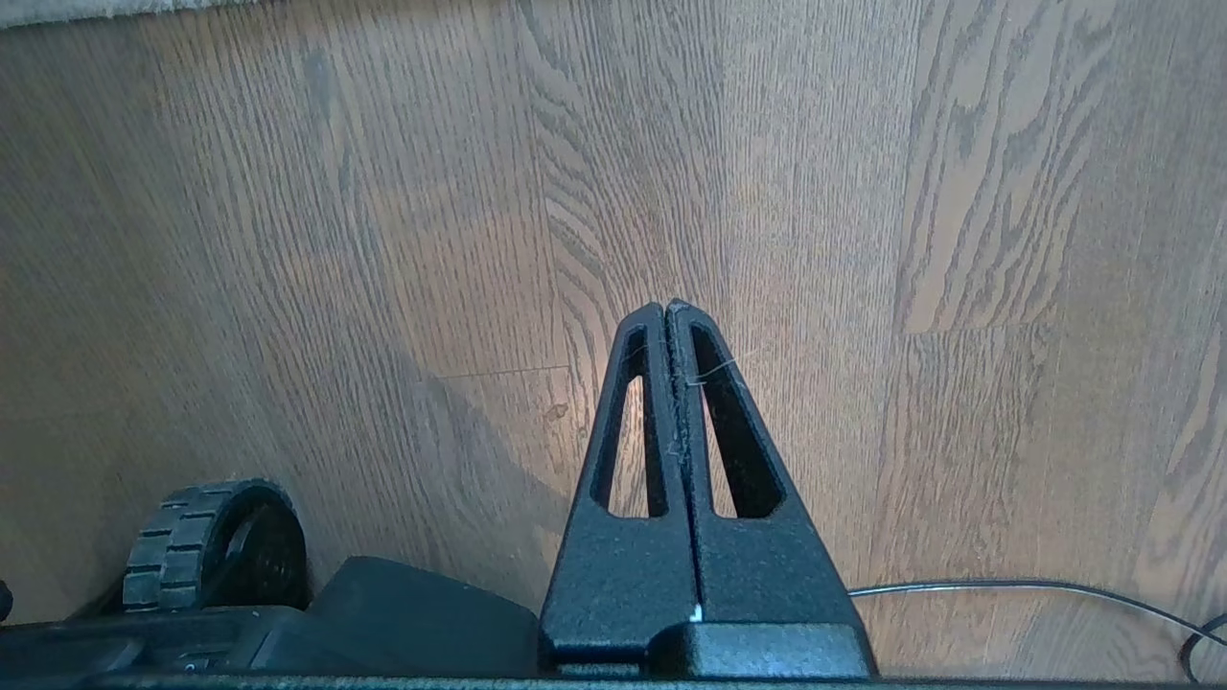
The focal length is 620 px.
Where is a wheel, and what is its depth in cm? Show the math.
Location: (219, 552)
Opposite edges: (133, 547), (304, 542)
Span in pixels = √((304 − 133)² + (547 − 542)²) = 171 px
Actual span ≈ 12.5 cm
Depth = focal length × actual span / span in pixels = 620 × 12.5 / 171 = 45.3 cm
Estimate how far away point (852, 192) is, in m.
0.425
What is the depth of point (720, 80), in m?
0.397
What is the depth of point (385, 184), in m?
0.426
